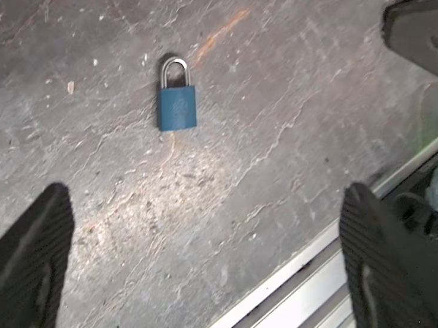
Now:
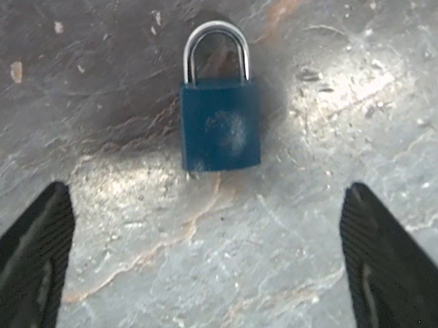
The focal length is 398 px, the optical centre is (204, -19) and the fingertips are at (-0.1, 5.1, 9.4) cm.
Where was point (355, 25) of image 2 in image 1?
[231, 60]
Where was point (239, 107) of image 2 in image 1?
[187, 98]
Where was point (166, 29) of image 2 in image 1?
[149, 63]
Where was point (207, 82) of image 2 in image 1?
[172, 86]
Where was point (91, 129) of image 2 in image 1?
[109, 118]
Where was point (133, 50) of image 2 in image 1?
[133, 74]
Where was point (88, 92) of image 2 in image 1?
[109, 98]
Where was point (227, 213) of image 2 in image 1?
[177, 160]
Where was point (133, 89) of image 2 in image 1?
[132, 95]
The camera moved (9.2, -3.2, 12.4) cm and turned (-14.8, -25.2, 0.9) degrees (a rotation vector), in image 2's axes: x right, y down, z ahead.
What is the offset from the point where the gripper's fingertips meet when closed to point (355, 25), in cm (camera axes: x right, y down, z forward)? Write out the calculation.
Match in image 1: (231, 60)
Lens distortion: small
Corrected for the turn = (231, 60) rotated by (14.8, 25.2, -0.9) degrees = (425, -44)
Shift in x = 425 - 355 = 70 px
Pixels from centre = 425 - 204 = 221 px
Depth = (focal length * move right - pixels from centre * move ahead) / shift = (398 * 9.2 - 221 * 12.4) / 70 = (3661.6 - 2740.4) / 70 = 921.2 / 70 = 13.2 cm
Right of the camera = (x - centre x) * depth / focal length = (355 - 204) * 13.2 / 398 = 5.0 cm
Down from the camera = (y - centre y) * depth / focal length = (25 - (-19)) * 13.2 / 398 = 1.5 cm
From the fingertips = (right, down, depth) - fingertips = (5.0, 1.5, 13.2) - (-0.1, 5.1, 9.4) = (5.1, -3.6, 3.8) cm
Between the fingers? no
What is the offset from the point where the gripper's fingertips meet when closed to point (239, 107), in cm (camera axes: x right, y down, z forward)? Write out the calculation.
Match in image 1: (187, 98)
Lens distortion: small
Corrected for the turn = (187, 98) rotated by (14.8, 25.2, -0.9) degrees = (370, -6)
Shift in x = 370 - 239 = 131 px
Pixels from centre = 370 - 204 = 166 px
Depth = (focal length * move right - pixels from centre * move ahead) / shift = (398 * 9.2 - 166 * 12.4) / 131 = (3661.6 - 2058.4) / 131 = 1603.2 / 131 = 12.2 cm
Right of the camera: about 1.1 cm
Down from the camera: about 3.6 cm
From the fingertips = (right, down, depth) - fingertips = (1.1, 3.6, 12.2) - (-0.1, 5.1, 9.4) = (1.2, -1.5, 2.8) cm
Between the fingers? no
